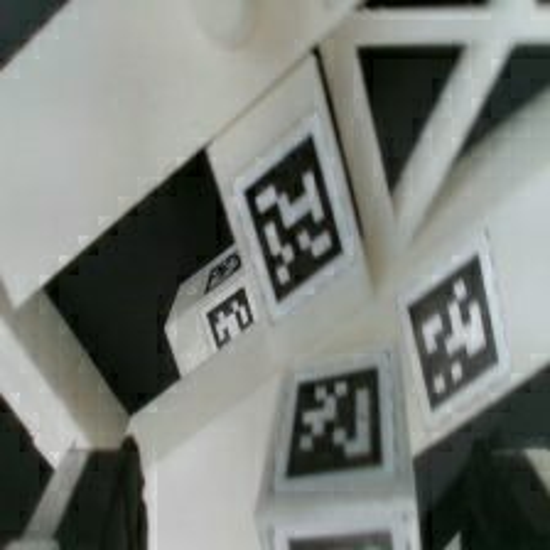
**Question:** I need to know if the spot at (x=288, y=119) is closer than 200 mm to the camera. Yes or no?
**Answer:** Yes

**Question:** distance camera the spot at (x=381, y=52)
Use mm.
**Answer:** 189 mm

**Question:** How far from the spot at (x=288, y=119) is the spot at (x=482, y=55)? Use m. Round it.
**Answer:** 0.06 m

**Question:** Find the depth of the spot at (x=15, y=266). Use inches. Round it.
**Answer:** 4 in

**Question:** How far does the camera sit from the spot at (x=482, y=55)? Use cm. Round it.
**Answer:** 11 cm

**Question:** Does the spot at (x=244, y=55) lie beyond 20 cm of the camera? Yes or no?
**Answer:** No

